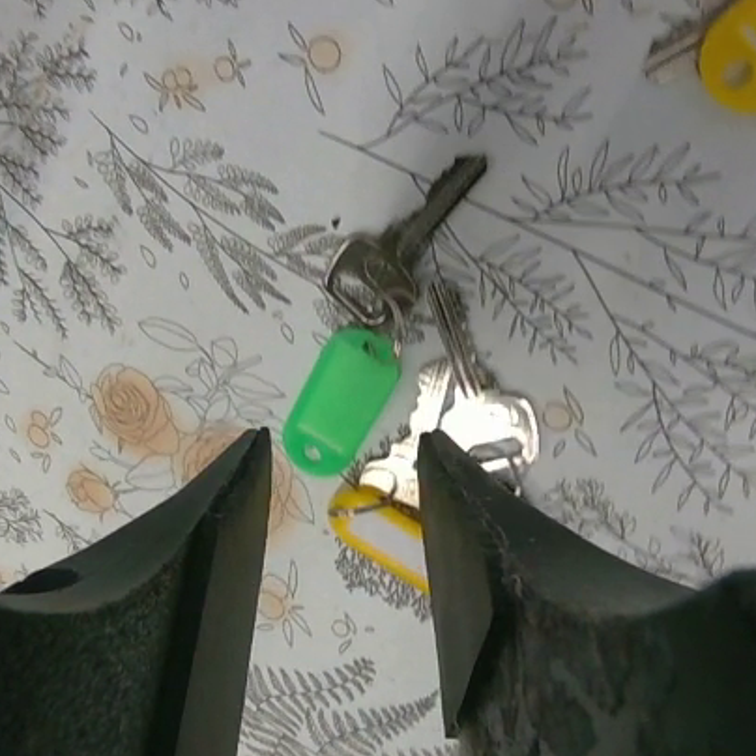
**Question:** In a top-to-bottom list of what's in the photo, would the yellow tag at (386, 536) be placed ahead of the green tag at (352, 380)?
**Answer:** no

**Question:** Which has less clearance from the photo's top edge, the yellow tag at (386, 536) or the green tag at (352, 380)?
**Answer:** the green tag

